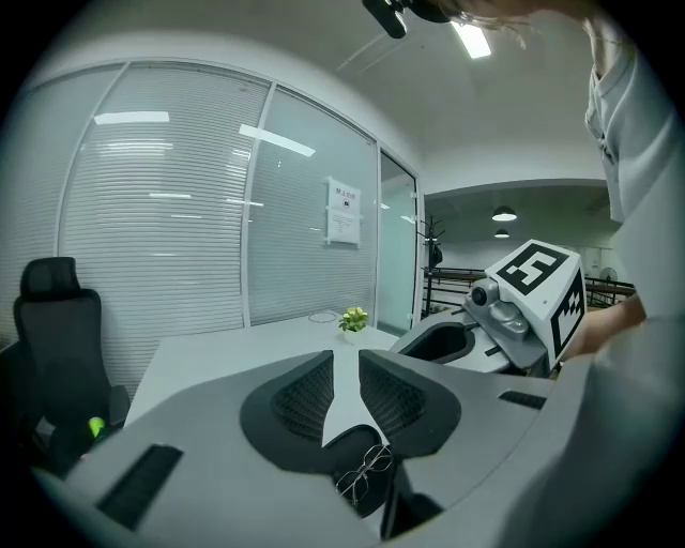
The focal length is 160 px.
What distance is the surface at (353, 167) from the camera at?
1203 millimeters

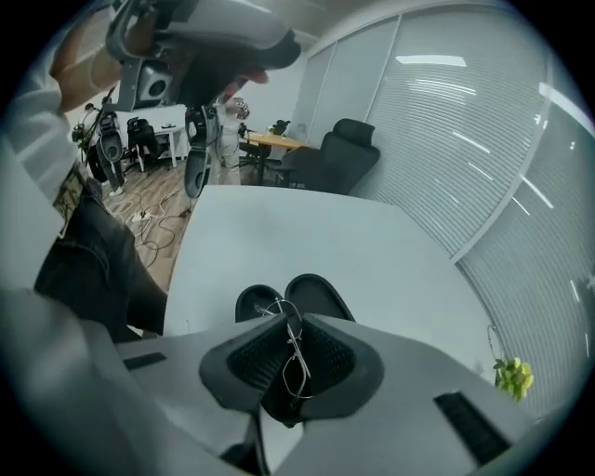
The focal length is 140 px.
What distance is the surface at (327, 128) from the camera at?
1295 millimeters

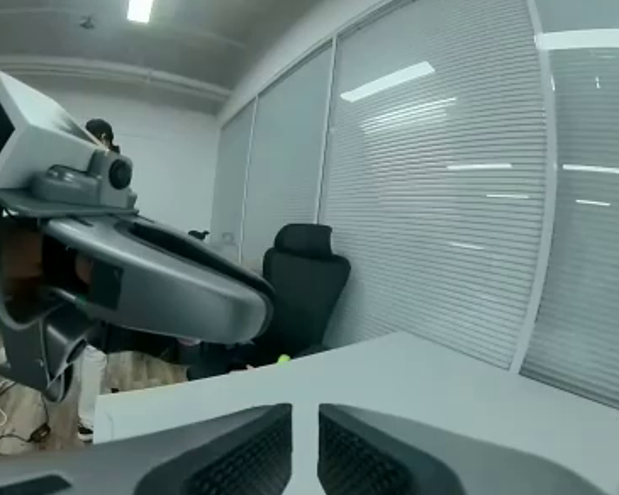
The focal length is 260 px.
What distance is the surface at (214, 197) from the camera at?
2831 millimeters

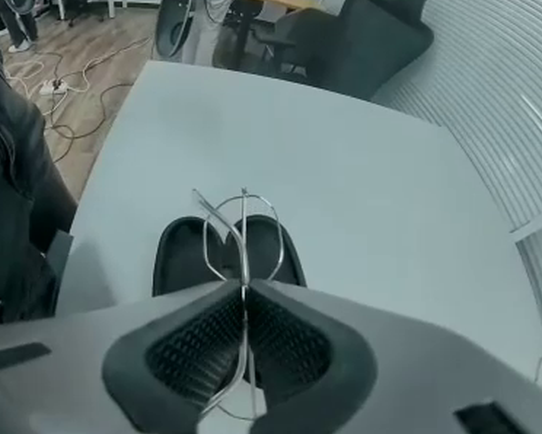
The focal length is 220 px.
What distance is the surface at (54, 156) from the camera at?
842 millimeters

